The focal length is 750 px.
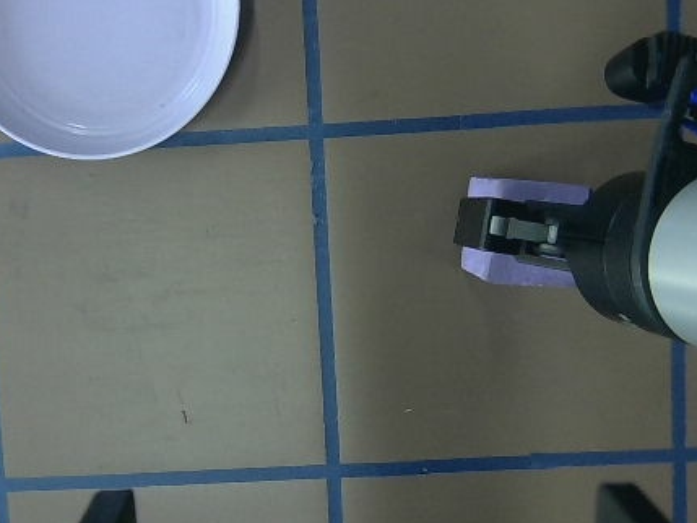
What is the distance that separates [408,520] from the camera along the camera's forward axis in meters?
0.546

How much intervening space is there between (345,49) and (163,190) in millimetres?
158

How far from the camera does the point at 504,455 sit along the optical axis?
541 millimetres

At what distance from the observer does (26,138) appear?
1.584ft

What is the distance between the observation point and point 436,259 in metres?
0.523

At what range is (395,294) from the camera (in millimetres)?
525

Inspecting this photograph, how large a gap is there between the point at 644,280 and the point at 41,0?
0.416 m

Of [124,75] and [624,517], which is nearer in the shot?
[624,517]

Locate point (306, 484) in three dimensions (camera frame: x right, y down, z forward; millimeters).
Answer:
(-30, 159, 542)

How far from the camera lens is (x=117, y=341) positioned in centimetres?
52.6

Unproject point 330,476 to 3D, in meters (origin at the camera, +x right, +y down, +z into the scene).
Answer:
(-0.013, 0.153, 0.541)

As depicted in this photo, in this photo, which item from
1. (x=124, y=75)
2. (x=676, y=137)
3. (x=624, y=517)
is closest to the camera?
(x=624, y=517)

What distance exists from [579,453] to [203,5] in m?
0.403

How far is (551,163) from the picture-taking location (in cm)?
51.6

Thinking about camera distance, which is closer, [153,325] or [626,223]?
[626,223]

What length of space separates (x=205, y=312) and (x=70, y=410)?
12.1cm

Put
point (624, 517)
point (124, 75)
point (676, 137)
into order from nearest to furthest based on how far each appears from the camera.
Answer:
point (624, 517) < point (676, 137) < point (124, 75)

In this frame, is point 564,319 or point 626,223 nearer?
point 626,223

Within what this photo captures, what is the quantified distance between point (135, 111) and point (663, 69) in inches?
12.84

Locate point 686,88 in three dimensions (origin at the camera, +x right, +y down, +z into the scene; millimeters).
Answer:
(140, -72, 316)

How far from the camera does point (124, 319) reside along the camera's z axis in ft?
1.719

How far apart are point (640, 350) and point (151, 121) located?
1.215 feet

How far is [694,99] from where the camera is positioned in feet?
1.058
